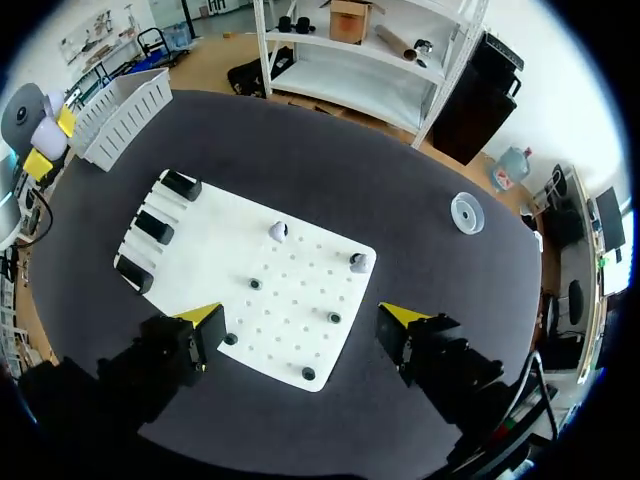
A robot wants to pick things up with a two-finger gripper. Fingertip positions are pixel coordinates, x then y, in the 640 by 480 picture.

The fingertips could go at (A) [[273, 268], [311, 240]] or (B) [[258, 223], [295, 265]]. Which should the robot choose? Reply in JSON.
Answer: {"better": "B", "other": "slips"}

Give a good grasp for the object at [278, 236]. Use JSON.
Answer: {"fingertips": [[260, 245], [298, 235]]}

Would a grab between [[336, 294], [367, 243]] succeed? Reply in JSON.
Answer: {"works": true}

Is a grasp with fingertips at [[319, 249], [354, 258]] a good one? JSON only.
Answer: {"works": false, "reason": "finger_hits_object"}

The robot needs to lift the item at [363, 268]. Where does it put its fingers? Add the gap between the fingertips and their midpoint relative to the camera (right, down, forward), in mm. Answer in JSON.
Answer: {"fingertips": [[335, 264], [370, 271]], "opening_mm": 36, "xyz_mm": [44, 33, 199]}

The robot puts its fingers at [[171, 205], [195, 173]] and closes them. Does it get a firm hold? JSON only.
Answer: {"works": true}

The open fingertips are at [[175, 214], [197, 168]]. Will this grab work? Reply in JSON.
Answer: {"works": true}

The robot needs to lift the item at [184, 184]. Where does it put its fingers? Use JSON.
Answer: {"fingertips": [[175, 204], [194, 175]]}

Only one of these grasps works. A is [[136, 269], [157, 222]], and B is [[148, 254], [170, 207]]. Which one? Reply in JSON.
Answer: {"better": "B", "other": "finger_hits_object"}

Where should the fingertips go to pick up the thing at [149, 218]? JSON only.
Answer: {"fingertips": [[151, 247], [168, 215]]}

